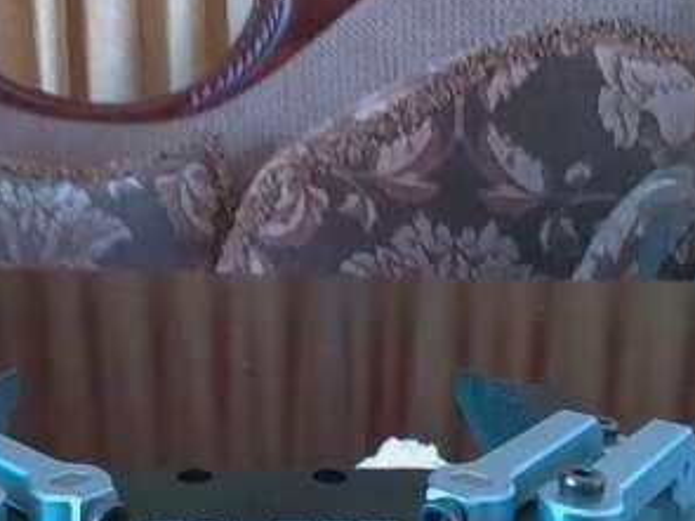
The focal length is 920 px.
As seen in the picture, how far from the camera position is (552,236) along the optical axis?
1.416 metres

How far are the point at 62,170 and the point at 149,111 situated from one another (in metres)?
0.232

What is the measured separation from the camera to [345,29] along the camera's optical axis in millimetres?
1626

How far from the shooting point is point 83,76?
7.163ft

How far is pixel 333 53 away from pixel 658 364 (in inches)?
49.43

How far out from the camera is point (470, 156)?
1.420 m

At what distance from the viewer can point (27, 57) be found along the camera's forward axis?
2.150 meters

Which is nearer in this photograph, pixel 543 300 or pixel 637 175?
pixel 543 300

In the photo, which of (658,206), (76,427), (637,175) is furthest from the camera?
(637,175)

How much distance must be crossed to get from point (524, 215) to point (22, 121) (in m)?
0.896

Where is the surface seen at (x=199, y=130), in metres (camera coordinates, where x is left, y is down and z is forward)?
(0.266, -0.233, 1.632)

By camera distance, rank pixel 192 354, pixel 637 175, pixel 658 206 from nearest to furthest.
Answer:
1. pixel 192 354
2. pixel 658 206
3. pixel 637 175

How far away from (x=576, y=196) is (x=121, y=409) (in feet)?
3.681

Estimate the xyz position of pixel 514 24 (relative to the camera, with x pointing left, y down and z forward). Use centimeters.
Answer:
(-27.2, -39.0, 155.1)

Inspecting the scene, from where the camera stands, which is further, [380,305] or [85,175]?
[85,175]

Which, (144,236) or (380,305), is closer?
(380,305)

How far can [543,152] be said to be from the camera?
1.411m

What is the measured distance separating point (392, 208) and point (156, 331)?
3.222 feet

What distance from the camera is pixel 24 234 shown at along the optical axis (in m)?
1.435

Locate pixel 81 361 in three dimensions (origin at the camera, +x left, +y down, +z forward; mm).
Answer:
(124, 48, 422)

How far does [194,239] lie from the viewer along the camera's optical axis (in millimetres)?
1483

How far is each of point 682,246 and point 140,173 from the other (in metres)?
0.819

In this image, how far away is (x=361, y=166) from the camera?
4.685 ft
